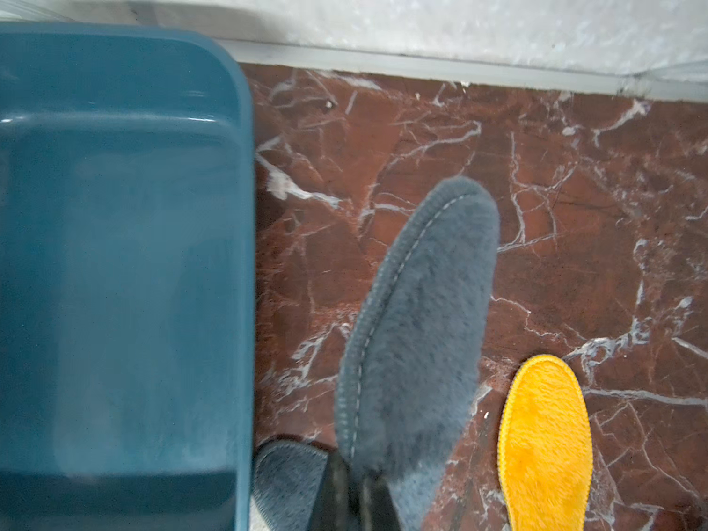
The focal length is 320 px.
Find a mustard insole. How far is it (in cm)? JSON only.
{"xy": [545, 431], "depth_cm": 26.5}
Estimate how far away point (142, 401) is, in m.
0.254
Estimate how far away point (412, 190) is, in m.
0.280
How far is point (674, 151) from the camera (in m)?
0.296
